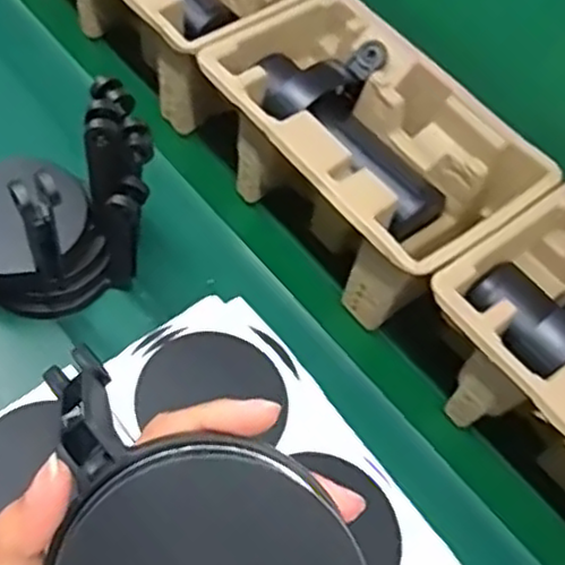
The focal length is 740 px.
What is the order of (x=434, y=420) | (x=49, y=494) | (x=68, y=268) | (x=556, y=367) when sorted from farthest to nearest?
(x=434, y=420), (x=68, y=268), (x=556, y=367), (x=49, y=494)

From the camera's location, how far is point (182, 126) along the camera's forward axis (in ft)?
2.043

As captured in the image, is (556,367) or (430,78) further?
(430,78)

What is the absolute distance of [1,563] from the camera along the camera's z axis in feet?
0.721

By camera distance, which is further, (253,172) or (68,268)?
(253,172)

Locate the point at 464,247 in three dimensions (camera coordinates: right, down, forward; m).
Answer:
(0.110, -0.022, 0.483)

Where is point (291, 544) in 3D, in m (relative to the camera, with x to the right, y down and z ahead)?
(0.002, 0.082, 0.234)

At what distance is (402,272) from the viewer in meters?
0.486

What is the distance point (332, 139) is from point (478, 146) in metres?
0.112

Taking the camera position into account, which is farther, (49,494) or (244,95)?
(244,95)

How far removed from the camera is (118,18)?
0.645 meters

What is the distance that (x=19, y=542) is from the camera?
21.8 centimetres

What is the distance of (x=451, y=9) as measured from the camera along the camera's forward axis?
1046 mm

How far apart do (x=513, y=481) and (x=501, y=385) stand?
0.090 metres

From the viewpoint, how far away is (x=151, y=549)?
228mm

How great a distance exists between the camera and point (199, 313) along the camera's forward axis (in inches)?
19.77

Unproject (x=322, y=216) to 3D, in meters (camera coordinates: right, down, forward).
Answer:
(0.028, -0.050, 0.573)

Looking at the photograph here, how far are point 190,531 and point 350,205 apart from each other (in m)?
0.292

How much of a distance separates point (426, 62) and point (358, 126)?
0.224ft

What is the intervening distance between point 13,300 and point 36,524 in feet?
1.020

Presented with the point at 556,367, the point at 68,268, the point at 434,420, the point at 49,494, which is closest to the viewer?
the point at 49,494

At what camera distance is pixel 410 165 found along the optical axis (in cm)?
54.9

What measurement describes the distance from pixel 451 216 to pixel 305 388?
166 millimetres
